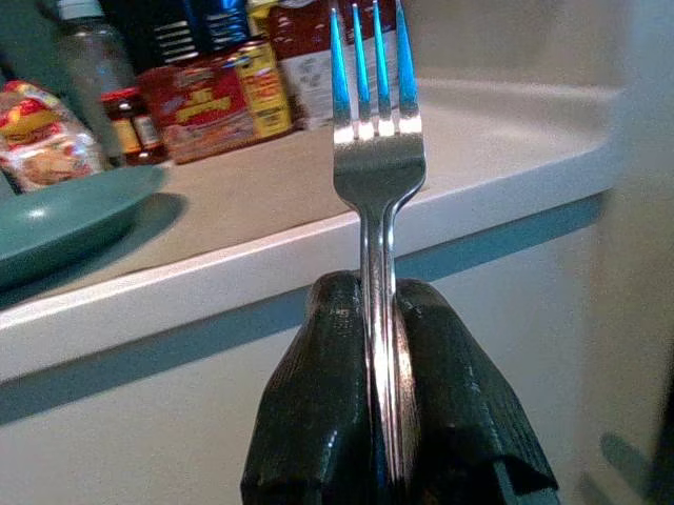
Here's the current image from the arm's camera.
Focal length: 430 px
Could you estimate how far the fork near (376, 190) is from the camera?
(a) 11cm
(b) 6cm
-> a
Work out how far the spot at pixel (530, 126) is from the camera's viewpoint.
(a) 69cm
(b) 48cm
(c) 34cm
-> c
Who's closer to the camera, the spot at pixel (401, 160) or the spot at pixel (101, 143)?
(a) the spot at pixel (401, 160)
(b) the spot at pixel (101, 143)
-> a
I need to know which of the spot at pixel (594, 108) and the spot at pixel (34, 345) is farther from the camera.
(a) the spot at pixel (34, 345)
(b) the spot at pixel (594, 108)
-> b
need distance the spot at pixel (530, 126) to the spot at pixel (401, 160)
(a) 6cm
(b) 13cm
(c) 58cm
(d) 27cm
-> d
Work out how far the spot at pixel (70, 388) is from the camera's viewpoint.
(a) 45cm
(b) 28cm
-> b
